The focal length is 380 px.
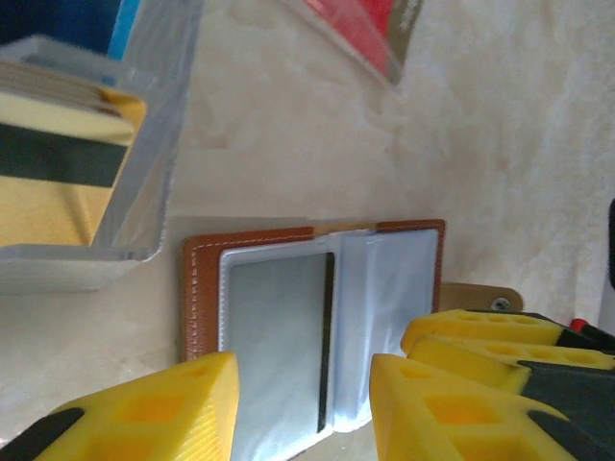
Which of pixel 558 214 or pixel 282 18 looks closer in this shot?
pixel 282 18

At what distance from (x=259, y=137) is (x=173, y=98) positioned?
7.3cm

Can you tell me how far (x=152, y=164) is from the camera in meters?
0.07

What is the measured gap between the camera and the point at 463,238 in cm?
25.4

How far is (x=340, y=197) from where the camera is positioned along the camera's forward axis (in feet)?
0.57

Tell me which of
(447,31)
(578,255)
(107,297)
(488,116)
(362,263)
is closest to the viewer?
(107,297)

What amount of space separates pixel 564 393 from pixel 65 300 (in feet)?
0.48

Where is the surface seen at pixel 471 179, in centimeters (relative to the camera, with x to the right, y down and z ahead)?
(11.3, -3.6, 25.0)

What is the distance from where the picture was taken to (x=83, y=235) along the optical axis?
8.5 cm

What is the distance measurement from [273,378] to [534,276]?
12.12 inches

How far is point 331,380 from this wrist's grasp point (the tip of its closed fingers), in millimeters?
84

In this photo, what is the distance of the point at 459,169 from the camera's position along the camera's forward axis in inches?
9.38

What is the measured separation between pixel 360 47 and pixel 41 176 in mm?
134

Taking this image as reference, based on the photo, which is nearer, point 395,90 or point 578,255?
point 395,90

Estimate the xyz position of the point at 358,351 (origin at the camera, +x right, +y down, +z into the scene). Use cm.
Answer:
(2.8, 5.7, 18.1)

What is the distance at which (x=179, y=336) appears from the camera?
13.1 centimetres

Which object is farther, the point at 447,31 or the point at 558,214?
the point at 558,214

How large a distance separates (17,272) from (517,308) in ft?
0.79

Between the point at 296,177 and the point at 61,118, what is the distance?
101mm

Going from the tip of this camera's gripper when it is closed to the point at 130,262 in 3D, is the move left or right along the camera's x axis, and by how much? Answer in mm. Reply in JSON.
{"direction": "left", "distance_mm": 35}

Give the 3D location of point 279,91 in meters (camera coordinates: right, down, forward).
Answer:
(-0.008, -0.054, 0.145)

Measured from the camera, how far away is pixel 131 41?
72mm

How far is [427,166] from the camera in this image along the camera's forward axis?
21.5 cm

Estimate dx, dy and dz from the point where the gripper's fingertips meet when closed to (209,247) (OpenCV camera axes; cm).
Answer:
(-3.2, -3.0, 3.4)

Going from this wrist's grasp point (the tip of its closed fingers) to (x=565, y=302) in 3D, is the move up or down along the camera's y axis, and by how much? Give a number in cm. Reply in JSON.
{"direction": "down", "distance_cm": 4.4}

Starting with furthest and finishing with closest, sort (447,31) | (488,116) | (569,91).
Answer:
(569,91)
(488,116)
(447,31)

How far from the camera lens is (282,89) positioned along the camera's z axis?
0.14 metres
